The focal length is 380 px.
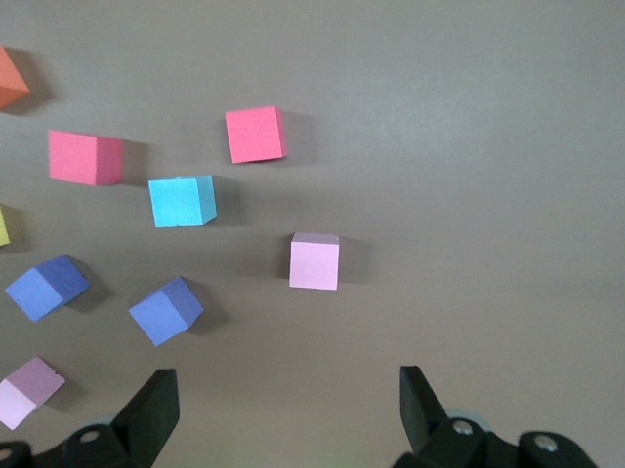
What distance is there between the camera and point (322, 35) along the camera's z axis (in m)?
0.468

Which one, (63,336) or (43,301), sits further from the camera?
(63,336)

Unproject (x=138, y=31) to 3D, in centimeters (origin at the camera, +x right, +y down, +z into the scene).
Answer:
(-22.6, -26.2, 48.0)

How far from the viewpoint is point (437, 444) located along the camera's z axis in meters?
0.098

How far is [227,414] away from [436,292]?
0.376m

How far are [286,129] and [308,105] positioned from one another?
0.134 ft

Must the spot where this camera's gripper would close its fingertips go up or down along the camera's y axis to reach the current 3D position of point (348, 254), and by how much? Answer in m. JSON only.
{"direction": "up", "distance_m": 0.033}

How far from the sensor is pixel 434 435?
10.3cm

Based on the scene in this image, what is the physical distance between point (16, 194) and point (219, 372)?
1.285 ft

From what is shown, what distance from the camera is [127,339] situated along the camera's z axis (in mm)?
575

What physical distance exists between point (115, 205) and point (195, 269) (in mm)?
144

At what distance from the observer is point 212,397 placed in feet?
1.937

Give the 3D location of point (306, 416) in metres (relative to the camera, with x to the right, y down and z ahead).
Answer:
(-0.013, 0.283, 0.587)

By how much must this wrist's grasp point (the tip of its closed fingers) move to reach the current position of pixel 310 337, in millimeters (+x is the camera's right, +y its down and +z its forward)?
(4, 92, 395)

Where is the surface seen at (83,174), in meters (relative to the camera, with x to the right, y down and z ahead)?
(-0.288, -0.077, 0.467)

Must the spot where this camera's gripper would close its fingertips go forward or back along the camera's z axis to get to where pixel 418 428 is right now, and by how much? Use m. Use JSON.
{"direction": "back", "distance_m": 0.042}

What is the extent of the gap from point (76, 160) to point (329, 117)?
321mm

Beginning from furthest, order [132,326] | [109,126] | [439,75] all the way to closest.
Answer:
[132,326], [109,126], [439,75]

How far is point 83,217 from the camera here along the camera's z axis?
0.537m

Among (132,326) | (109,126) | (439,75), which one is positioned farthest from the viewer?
(132,326)

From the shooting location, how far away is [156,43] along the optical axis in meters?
0.482

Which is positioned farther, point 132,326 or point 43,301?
point 132,326

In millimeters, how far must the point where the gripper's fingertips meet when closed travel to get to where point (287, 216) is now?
369

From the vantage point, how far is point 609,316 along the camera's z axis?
0.525 m

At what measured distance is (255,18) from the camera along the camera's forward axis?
18.44 inches

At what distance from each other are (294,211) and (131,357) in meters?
0.345

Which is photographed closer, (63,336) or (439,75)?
(439,75)
